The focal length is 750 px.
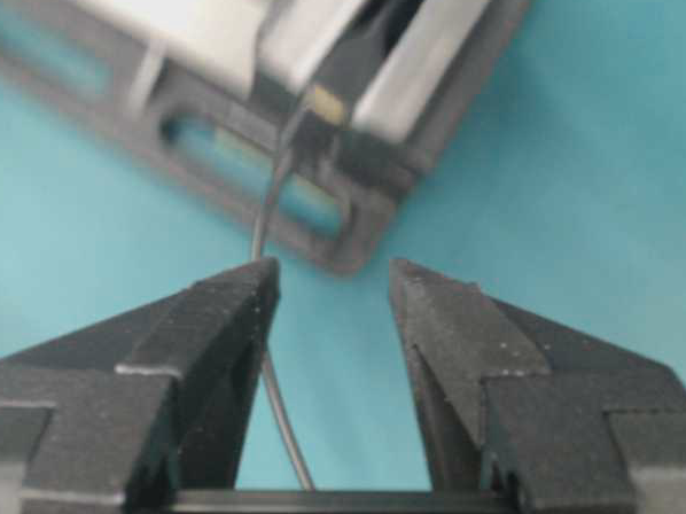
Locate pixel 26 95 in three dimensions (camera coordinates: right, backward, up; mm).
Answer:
(-107, -254, 55)

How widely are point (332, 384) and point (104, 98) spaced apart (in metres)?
0.12

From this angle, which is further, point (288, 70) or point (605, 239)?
point (605, 239)

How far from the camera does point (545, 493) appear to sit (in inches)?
2.72

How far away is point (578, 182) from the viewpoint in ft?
0.98

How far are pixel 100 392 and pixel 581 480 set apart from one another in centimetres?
5.2

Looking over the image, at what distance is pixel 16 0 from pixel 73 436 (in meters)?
0.22

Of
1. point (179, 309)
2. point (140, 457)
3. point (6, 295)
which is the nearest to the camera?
point (140, 457)

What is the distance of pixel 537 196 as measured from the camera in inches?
11.50

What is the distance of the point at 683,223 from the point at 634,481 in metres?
0.26

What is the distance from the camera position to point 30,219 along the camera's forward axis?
24.4cm

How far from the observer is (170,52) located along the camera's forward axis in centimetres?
25.2

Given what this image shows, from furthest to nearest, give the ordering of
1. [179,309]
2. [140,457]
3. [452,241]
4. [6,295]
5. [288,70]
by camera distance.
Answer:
[452,241], [6,295], [288,70], [179,309], [140,457]

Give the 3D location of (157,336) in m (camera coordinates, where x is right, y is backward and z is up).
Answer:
(-0.025, -0.099, -0.011)

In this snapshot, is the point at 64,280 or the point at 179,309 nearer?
the point at 179,309

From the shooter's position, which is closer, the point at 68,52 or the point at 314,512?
the point at 314,512

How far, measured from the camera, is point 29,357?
0.09m

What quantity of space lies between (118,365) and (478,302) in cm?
5.6

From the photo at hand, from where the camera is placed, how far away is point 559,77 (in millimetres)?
313

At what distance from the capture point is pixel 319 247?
24.9 cm

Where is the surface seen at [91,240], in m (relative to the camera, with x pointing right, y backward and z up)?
(-0.083, -0.246, 0.005)

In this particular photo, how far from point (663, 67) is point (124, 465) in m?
0.32

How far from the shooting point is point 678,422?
0.08 meters
